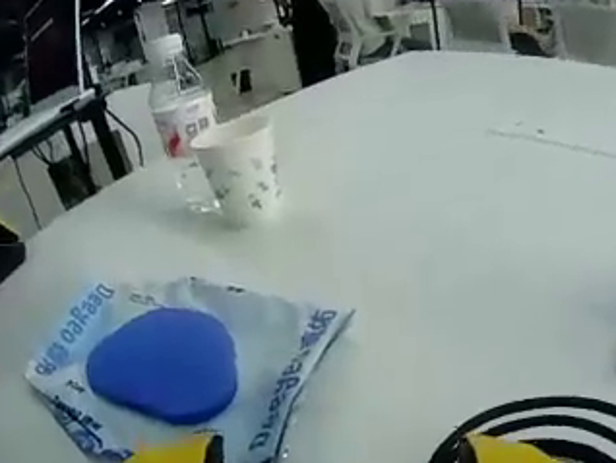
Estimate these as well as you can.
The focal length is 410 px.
If the small blue tissue packet @ <167, 378> were dragged vertically to the bottom of the photo, would the bottom-left quarter contain it?

yes

Should a centred tool travel away from or towards the right side of the frame to grab the small blue tissue packet @ <167, 378>?

away from

Starting at the camera, which would the arm touch after the longer straight move, the small blue tissue packet @ <167, 378> or the cup @ <237, 155>?

the cup

